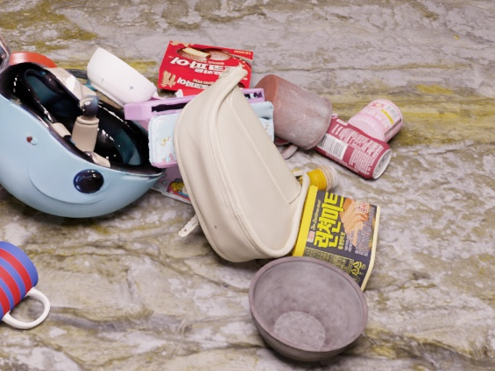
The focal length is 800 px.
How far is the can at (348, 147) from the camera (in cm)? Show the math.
Edge pixels: (325, 132), (387, 166)
Actual span across the line of sight: about 10.9 cm
Span in the image = sqrt((387 - 325)^2 + (166 - 132)^2) = 71 px
Depth = focal length * actual span / span in the image = 800 * 10.9 / 71 = 122.8 cm
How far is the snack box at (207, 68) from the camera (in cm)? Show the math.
Edge pixels: (159, 66), (251, 75)
Actual span across the line of sight: about 16.0 cm
Span in the image = sqrt((251 - 159)^2 + (75 - 66)^2) = 92 px
Depth = focal length * actual span / span in the image = 800 * 16.0 / 92 = 139.1 cm
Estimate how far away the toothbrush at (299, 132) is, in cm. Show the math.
Edge pixels: (274, 117), (337, 117)
Actual span across the line of sight: about 10.5 cm
Span in the image = 337 - 274 = 63 px
Depth = focal length * actual span / span in the image = 800 * 10.5 / 63 = 133.3 cm
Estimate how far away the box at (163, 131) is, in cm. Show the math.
Edge pixels: (126, 119), (262, 89)
Actual span across the line of sight: about 20.0 cm
Span in the image = sqrt((262 - 126)^2 + (119 - 89)^2) = 139 px
Depth = focal length * actual span / span in the image = 800 * 20.0 / 139 = 115.1 cm
